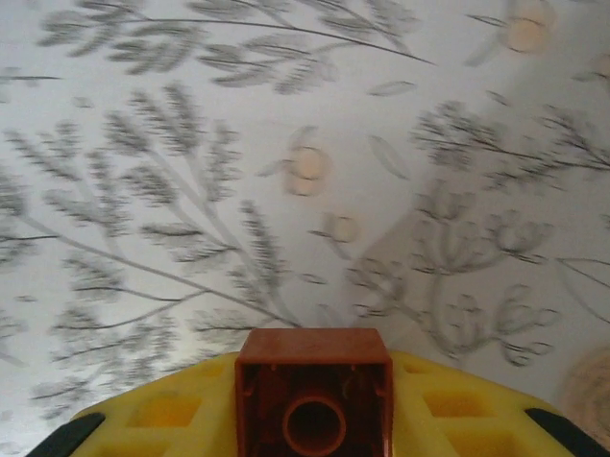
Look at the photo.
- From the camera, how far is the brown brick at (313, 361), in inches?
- 3 in.
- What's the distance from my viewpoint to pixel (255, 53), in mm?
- 104 mm.
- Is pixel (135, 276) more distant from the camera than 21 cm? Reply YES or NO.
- NO.
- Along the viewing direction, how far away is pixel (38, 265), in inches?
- 4 in.
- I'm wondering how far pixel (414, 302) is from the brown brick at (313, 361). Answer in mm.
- 36 mm.
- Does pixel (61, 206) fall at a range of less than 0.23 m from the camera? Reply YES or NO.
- YES.
